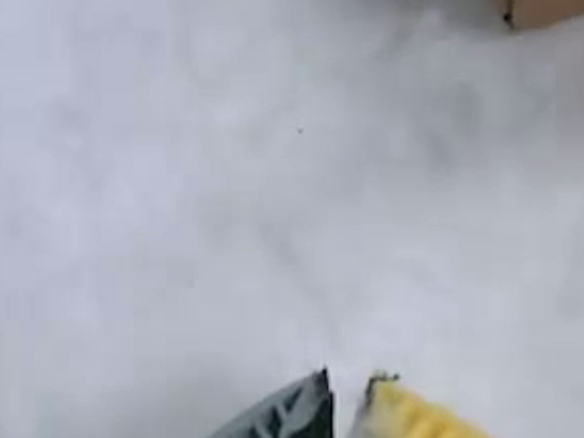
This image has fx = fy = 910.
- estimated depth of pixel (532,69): 0.189 m
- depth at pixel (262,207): 0.193 m
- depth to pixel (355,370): 0.177 m
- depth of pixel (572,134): 0.182 m
